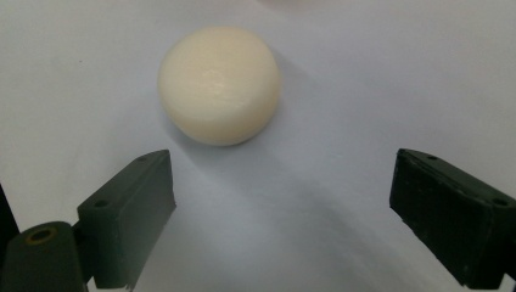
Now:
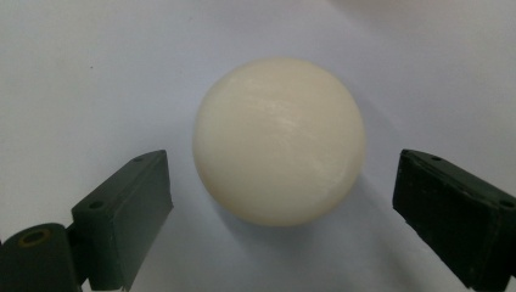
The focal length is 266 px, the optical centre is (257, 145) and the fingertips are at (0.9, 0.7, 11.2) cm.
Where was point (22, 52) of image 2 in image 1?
[21, 54]
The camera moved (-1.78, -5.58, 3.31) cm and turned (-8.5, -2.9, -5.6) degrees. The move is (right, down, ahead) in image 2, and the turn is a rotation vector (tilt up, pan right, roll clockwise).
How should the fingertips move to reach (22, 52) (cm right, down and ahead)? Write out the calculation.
In image 1: (21, 54)
Lens distortion: small
Without the rotation = (21, 54) rotated by (8.5, 2.9, 5.6) degrees = (41, -11)
Shift in y = -11 - 52 = -63 px
Pixels from centre = -11 - 145 = -156 px
Depth = (focal length * move down - pixels from centre * move ahead) / shift = (266 * (-5.58) - (-156) * 3.31) / (-63) = (-1484.28 - (-516.36)) / (-63) = -967.92 / (-63) = 15.4 cm
Right of the camera ≈ -13.8 cm
Down from the camera ≈ -5.4 cm
Offset = (right, down, depth) - fingertips = (-13.8, -5.4, 15.4) - (0.9, 0.7, 11.2) = (-14.7, -6.1, 4.2) cm
If I closed now, would that point be between the fingertips? no
